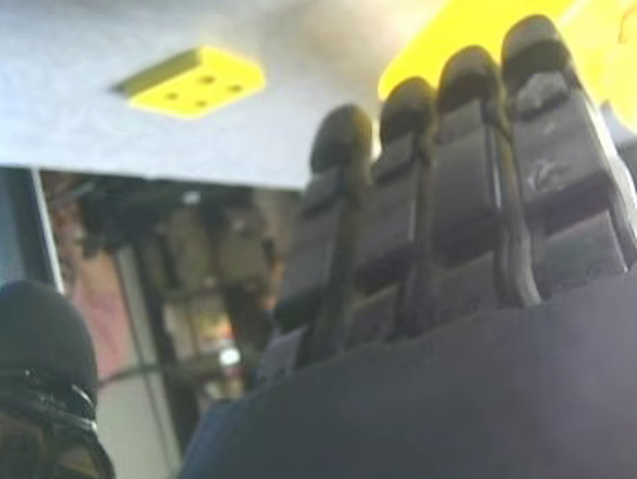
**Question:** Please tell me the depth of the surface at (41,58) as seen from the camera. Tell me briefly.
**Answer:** Roughly 20.8 cm.

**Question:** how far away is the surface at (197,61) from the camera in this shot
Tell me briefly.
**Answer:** 23.1 cm or so.

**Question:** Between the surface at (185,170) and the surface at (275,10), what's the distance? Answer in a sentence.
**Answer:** They're about 17.3 cm apart.

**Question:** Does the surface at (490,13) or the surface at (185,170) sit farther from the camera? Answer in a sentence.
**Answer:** The surface at (185,170), it's more distant.

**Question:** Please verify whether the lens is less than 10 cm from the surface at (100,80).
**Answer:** no

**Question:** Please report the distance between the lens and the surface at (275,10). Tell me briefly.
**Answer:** Approximately 21.6 cm.

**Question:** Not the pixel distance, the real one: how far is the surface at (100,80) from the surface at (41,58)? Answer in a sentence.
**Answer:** The distance is about 2.8 cm.

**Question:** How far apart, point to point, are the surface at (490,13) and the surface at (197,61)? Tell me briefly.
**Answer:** Just about 10.8 cm.

